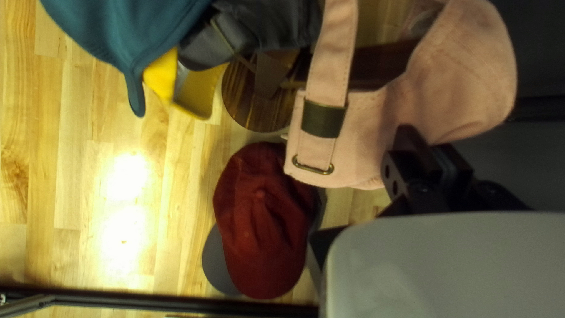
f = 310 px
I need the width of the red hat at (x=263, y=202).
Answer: 15.9cm
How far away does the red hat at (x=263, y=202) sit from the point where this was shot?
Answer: 46.7cm
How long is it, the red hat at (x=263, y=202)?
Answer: 27.4cm
